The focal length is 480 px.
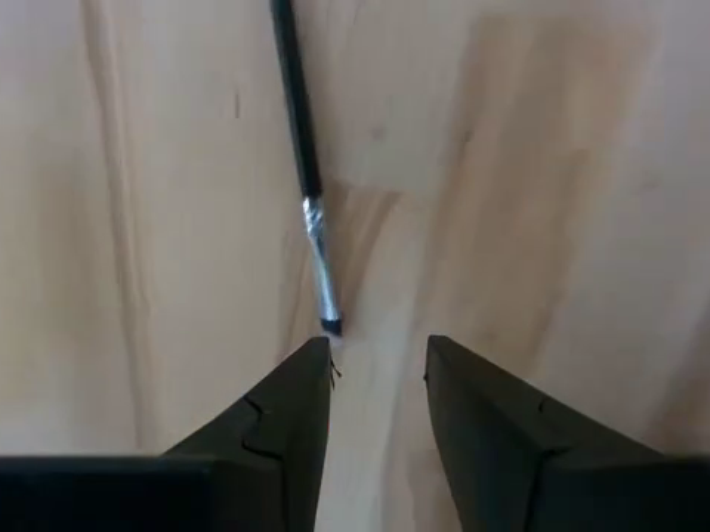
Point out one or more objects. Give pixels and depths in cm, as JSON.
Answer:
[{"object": "thin dark-handled paintbrush", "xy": [302, 155], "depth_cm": 13.8}]

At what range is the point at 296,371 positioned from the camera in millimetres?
84

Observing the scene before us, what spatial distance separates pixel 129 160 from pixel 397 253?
0.286ft

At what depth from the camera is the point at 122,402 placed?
0.185m

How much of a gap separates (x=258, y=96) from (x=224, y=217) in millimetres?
39

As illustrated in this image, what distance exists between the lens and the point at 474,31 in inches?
4.85

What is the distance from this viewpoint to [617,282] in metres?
0.148

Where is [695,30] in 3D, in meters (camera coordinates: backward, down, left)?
(-0.120, -0.058, -0.083)

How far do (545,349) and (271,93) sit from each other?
0.118 meters

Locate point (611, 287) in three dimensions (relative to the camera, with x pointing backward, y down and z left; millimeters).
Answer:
(-149, 7, -78)

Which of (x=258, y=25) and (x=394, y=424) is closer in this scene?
(x=258, y=25)

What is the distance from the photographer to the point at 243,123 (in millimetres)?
137

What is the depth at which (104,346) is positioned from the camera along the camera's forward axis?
17.4cm

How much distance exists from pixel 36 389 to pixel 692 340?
0.239 m

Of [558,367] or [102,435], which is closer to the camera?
[558,367]

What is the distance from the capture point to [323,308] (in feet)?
0.522

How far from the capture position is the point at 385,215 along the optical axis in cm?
14.5

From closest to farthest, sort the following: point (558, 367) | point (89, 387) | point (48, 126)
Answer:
1. point (48, 126)
2. point (558, 367)
3. point (89, 387)
